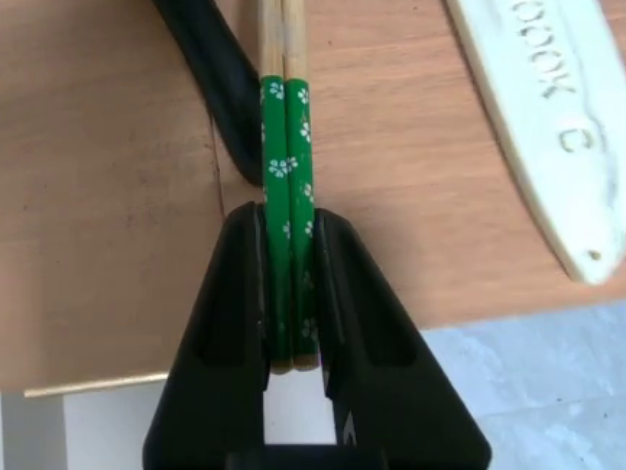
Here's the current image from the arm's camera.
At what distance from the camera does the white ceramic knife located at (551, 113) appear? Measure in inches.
6.2 in.

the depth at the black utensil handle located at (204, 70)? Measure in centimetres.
15.0 cm.

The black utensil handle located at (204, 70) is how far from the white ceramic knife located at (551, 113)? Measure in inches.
4.4 in.

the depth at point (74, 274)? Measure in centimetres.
14.4 cm.

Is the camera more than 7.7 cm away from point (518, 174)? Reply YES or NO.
YES.

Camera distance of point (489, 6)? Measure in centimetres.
16.1 cm.

